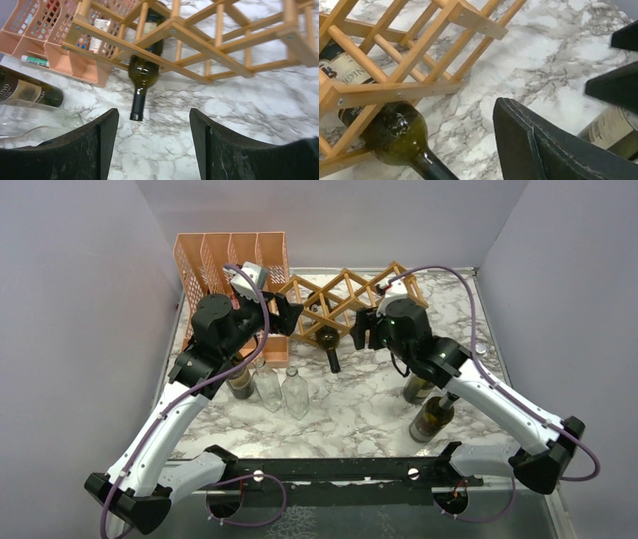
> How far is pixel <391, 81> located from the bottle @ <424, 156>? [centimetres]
10.1
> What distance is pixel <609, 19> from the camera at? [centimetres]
80.4
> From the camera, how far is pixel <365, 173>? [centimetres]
50.0
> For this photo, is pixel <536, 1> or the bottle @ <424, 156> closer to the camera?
bottle @ <424, 156>
